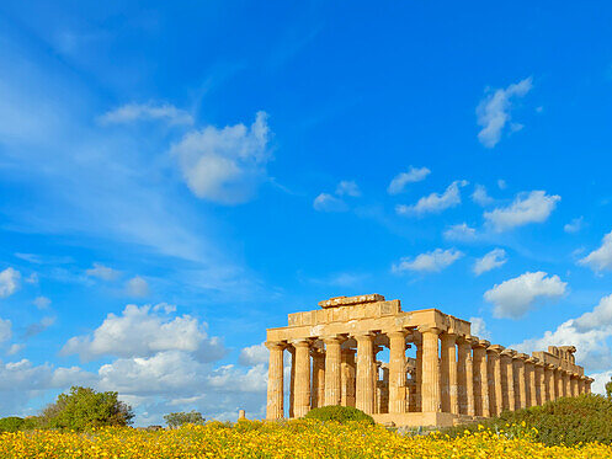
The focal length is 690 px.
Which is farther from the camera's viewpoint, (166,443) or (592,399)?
(592,399)

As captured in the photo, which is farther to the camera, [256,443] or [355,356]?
[355,356]

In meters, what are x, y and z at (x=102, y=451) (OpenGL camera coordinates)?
(-2.84, -3.23, -10.59)

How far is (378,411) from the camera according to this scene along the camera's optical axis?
1804 inches

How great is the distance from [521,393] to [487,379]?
21.7ft

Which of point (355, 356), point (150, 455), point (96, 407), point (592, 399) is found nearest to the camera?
point (150, 455)

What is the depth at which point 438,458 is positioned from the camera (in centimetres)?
841

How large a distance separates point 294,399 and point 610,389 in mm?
23255

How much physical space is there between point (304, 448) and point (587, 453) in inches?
158

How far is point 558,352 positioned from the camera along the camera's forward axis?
6205cm

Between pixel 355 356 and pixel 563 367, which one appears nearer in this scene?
pixel 355 356

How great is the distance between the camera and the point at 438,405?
36.8m

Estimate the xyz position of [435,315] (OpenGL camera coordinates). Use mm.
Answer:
(7219, -4913, -37618)

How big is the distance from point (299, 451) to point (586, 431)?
10.5 metres

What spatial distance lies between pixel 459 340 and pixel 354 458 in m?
32.2

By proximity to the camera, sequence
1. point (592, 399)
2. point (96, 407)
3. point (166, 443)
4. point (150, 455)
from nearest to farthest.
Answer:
1. point (150, 455)
2. point (166, 443)
3. point (592, 399)
4. point (96, 407)

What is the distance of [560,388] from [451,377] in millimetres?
25863

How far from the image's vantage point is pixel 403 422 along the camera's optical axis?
35.3 m

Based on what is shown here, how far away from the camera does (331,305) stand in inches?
1751

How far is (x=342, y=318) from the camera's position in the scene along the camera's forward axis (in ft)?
141

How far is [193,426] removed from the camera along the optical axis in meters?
17.3

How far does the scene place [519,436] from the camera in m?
12.0

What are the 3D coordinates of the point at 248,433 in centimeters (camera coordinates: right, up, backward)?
(-103, -399, -1372)
